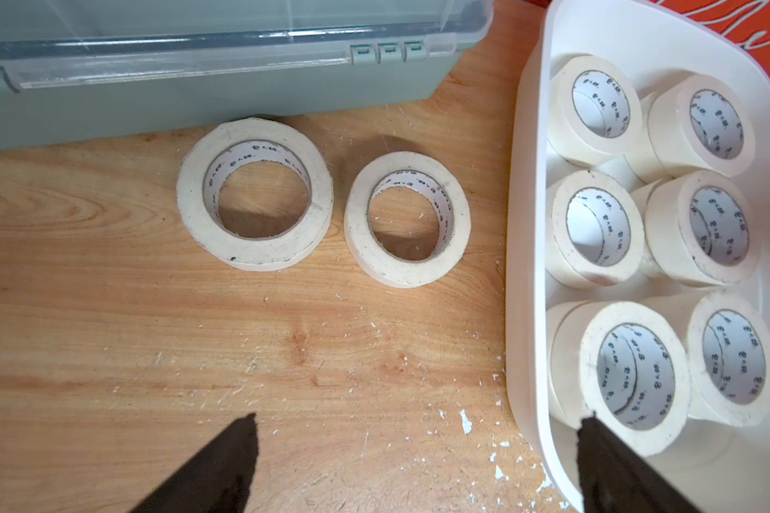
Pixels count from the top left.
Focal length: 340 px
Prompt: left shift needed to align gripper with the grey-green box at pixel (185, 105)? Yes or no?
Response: yes

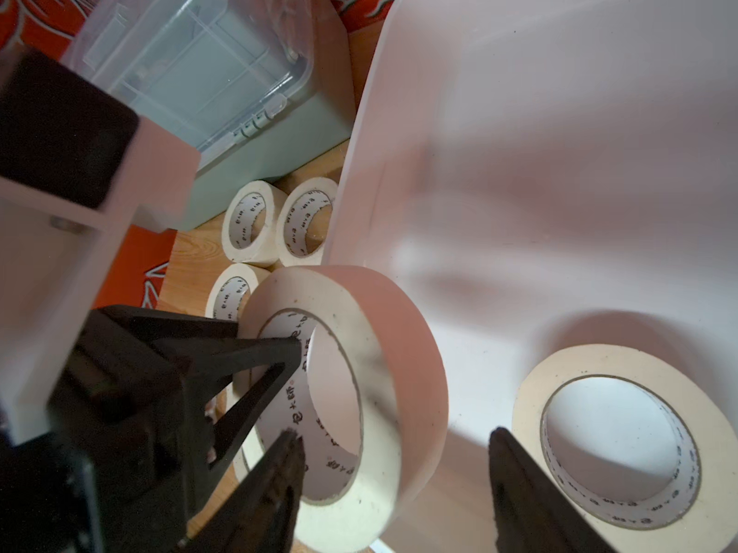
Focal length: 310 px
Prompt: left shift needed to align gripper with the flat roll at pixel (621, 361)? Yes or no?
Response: no

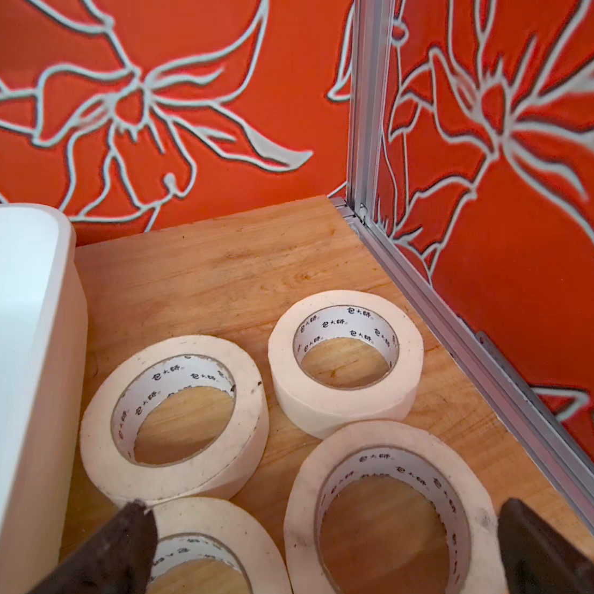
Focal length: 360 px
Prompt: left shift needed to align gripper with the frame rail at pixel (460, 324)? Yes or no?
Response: no

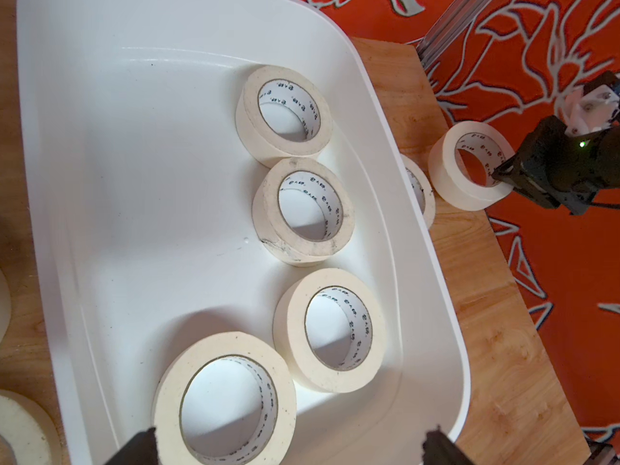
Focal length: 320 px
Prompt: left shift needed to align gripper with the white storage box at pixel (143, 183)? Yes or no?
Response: yes

